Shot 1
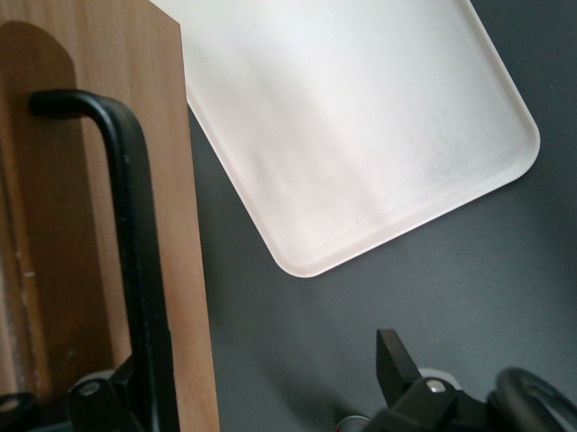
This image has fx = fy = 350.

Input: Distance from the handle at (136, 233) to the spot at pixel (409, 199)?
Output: 28 cm.
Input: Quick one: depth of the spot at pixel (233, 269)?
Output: 39 cm.
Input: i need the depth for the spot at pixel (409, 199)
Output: 34 cm.
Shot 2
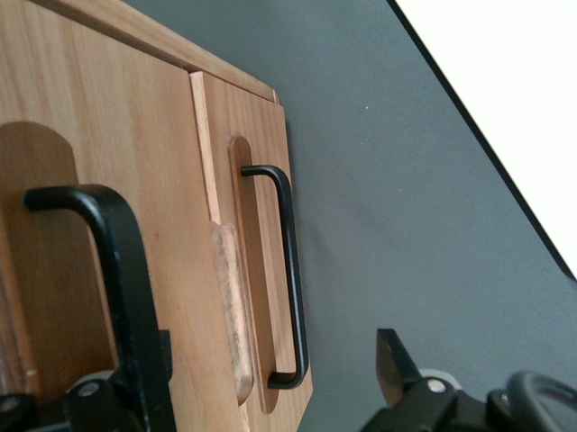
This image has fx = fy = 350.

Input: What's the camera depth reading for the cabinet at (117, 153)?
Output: 15 cm.
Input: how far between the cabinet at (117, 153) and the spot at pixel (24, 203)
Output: 5 cm.
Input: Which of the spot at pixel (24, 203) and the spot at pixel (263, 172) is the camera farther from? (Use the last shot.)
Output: The spot at pixel (263, 172).
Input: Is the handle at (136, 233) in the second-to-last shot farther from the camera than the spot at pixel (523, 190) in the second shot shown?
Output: Nope.
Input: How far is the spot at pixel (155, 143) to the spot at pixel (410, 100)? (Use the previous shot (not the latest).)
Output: 24 cm.
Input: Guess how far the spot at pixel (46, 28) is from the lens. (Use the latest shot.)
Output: 12 cm.
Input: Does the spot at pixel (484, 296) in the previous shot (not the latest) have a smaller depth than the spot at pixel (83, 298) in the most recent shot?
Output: Nope.
